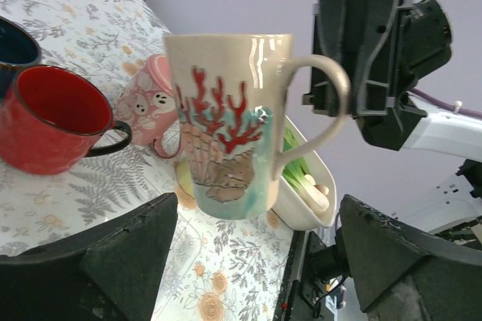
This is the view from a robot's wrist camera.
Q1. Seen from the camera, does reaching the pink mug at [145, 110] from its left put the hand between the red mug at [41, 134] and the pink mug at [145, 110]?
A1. yes

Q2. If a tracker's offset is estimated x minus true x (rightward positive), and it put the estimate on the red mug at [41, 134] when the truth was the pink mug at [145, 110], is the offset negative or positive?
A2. negative

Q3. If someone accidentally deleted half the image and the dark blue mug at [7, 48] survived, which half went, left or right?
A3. right

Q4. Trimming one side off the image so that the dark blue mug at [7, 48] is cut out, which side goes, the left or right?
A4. left

